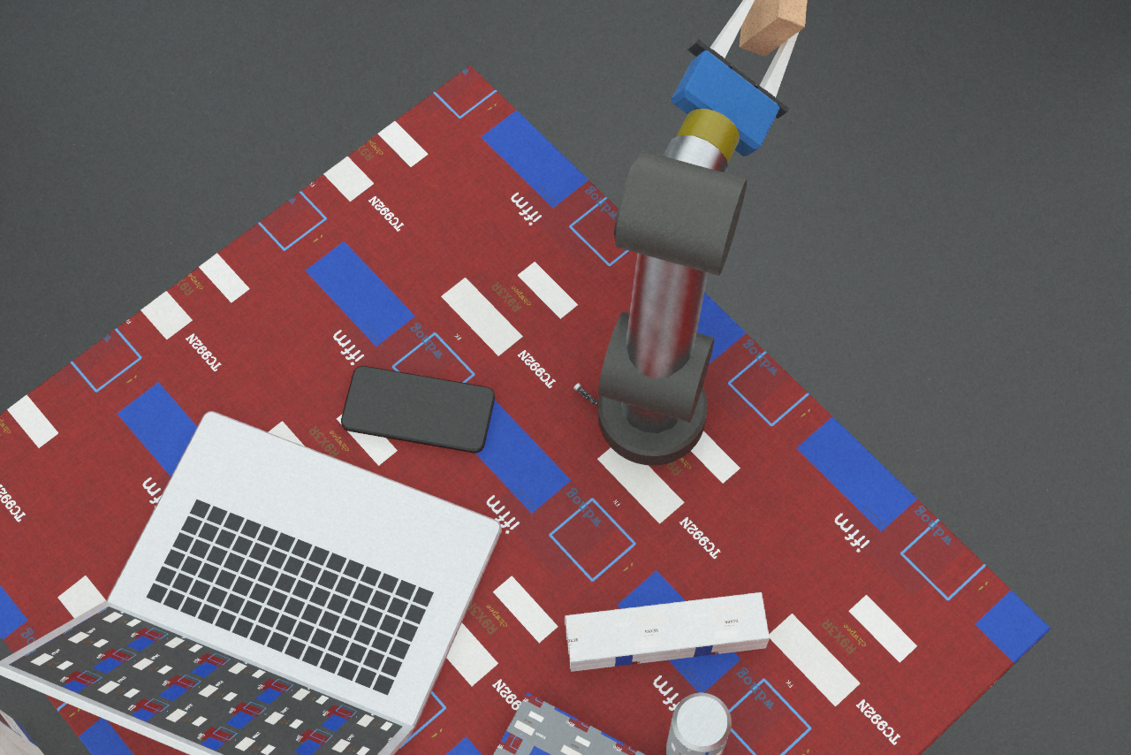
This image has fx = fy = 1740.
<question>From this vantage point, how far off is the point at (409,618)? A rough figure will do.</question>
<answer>1.7 m</answer>
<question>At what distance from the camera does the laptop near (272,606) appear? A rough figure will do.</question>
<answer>1.7 m</answer>
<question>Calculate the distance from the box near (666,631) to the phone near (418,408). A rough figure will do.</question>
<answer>0.4 m</answer>
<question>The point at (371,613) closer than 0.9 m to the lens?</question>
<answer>no</answer>
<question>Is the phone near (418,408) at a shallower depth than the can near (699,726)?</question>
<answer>no</answer>
